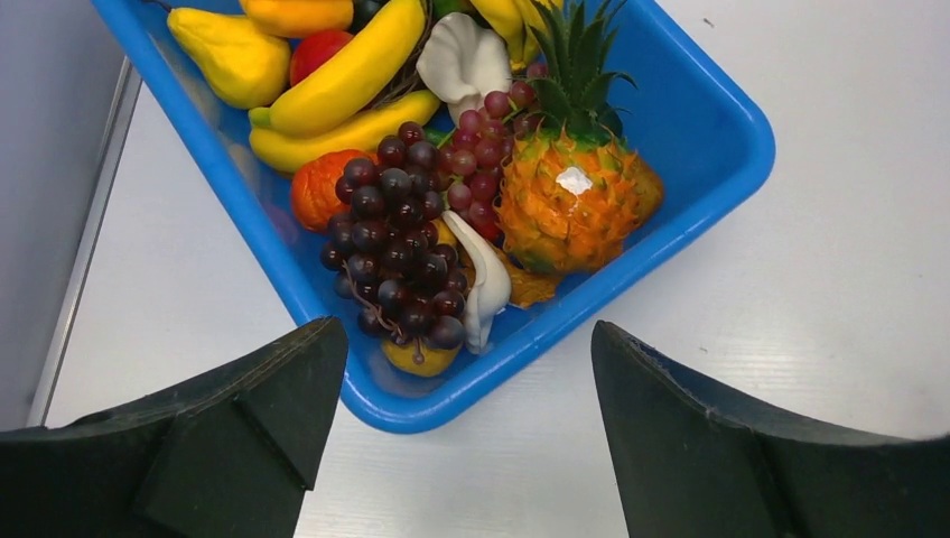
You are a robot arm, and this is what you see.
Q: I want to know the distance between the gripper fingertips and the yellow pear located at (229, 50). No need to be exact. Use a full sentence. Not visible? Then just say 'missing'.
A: From the end effector fingertips to the yellow pear located at (229, 50) it is 344mm.
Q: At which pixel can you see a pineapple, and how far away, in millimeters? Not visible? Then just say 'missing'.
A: (574, 196), 308mm
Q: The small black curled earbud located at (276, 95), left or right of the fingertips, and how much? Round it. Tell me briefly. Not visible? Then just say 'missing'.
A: missing
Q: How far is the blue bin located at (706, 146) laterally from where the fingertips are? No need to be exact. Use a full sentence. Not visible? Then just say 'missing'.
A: Measured left/right from the fingertips, the blue bin located at (706, 146) sits 158mm right.
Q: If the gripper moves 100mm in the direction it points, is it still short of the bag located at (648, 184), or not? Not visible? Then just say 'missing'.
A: missing
